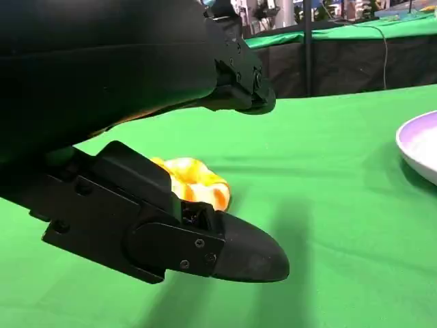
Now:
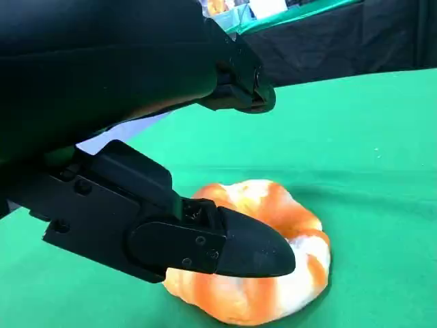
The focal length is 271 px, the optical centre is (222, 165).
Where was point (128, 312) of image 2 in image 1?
hidden
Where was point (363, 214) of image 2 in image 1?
[254, 177]
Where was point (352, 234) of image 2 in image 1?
[247, 187]
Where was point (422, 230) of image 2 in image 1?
[284, 180]
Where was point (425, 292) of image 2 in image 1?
[280, 205]
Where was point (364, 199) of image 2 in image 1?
[256, 170]
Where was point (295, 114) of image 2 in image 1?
[215, 126]
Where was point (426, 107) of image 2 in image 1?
[300, 120]
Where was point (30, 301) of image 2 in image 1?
out of view
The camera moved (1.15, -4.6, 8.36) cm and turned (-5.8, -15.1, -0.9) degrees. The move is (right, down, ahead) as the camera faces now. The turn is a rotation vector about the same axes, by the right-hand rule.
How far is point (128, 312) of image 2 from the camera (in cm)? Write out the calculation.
In image 1: hidden, so can't triangulate
Depth by eye ≈ 16.3 cm
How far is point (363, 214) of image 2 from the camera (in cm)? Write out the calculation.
In image 1: (254, 177)
Lens distortion: small
Corrected for the turn = (254, 177) rotated by (5.8, 15.1, 0.9) degrees = (331, 150)
Parallax in y = 150 - 214 = -64 px
Pixels from centre = 150 - 165 = -15 px
Depth = (focal length × move down - pixels from centre × move ahead) / parallax = (271 × (-4.6) - (-15) × 8.36) / (-64) = (-1246.6 - (-125.4)) / (-64) = -1121.2 / (-64) = 17.5 cm
